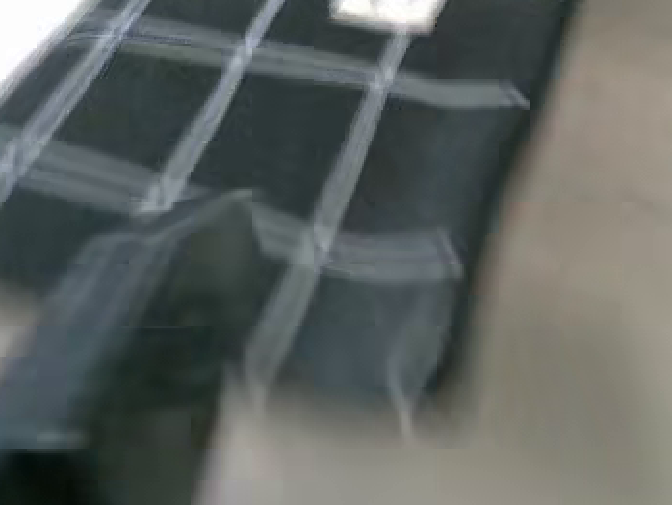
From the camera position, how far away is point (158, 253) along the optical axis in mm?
75

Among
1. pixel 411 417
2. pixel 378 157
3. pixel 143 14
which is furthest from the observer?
pixel 143 14

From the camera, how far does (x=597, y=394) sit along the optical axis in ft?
0.394

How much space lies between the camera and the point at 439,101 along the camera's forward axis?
5.71 inches

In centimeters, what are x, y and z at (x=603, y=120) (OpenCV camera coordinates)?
(6.2, -3.0, 16.8)

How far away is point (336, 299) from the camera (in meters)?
0.122

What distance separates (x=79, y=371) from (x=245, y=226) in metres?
0.043

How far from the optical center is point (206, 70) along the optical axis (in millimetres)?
156

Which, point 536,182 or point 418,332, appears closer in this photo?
point 418,332

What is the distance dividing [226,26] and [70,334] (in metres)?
0.112

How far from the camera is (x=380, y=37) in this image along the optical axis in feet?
0.512

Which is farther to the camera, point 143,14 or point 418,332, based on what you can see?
point 143,14

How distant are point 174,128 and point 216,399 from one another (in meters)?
0.076

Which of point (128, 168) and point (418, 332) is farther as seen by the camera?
point (128, 168)

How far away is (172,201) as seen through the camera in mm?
138

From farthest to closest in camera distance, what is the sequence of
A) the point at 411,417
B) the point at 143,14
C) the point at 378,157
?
1. the point at 143,14
2. the point at 378,157
3. the point at 411,417

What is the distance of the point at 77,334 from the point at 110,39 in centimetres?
11.5

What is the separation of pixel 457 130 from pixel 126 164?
0.202 ft

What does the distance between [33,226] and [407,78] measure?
0.073m

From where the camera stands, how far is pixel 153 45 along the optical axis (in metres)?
0.162

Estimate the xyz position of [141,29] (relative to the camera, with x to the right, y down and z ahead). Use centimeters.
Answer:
(-4.2, -4.8, 16.6)

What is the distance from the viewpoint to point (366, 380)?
112mm

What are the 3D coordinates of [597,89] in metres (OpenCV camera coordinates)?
(0.063, -0.039, 0.175)
